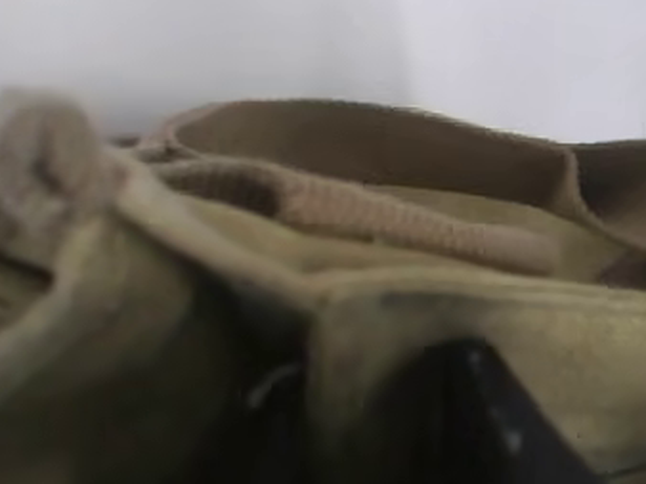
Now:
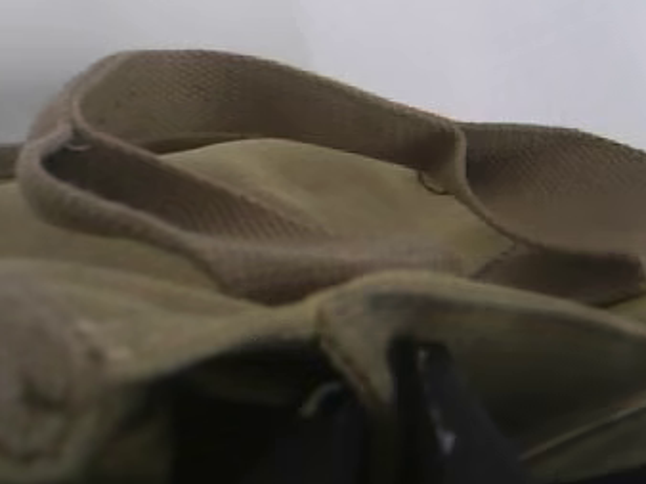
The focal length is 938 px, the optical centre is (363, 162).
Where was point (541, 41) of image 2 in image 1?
[636, 65]
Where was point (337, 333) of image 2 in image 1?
moved
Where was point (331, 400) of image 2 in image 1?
on the gripper
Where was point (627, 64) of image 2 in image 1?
out of view
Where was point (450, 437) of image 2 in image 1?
on the gripper
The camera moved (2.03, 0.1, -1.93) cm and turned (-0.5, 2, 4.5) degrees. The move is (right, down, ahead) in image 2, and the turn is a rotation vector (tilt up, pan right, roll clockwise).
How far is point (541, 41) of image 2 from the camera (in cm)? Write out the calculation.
In image 1: (636, 65)
Lens distortion: small
With the camera's turn undone = (636, 65) rotated by (0.5, -2, -4.5) degrees = (592, 38)
Parallax in x = 592 - 541 = 51 px
Pixels from centre = 592 - 363 = 229 px
Depth = (focal length * move right - pixels from centre * move ahead) / parallax = (938 * 2.03 - 229 * (-1.93)) / 51 = (1904.14 - (-441.97)) / 51 = 2346.11 / 51 = 46.0 cm
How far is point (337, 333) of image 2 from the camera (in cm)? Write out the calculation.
In image 1: it moved, so can't triangulate
Depth by eye ~ 10.5 cm
